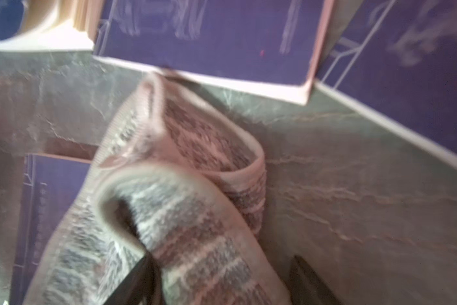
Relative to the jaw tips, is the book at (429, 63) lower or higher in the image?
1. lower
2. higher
2
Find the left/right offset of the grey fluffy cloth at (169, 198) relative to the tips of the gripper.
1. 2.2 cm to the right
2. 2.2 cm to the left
2
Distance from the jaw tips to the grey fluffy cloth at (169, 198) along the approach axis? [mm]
9 mm
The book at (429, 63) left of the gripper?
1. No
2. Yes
1
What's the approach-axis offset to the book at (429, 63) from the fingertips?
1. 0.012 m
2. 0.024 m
2
